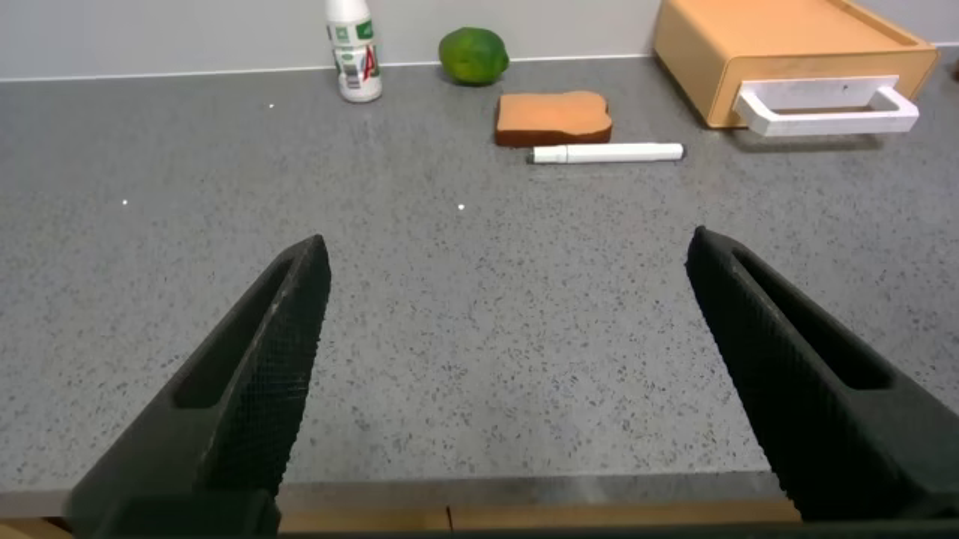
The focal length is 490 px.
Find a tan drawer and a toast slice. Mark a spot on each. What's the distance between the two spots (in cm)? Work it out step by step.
Tan drawer: at (730, 42), depth: about 49.9 cm
Toast slice: at (541, 119), depth: about 48.1 cm
Difference in the image plane: about 21.7 cm
Depth difference = 49.9 - 48.1 = 1.8 cm
Straight-line distance = sqrt(difference in the image plane^2 + depth difference^2) = sqrt(21.7^2 + 1.8^2) = 21.8 cm
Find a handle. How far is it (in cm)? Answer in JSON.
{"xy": [797, 95], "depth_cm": 49.0}
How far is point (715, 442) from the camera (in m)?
0.28
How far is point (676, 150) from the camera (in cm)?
45.5
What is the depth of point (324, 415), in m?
0.30
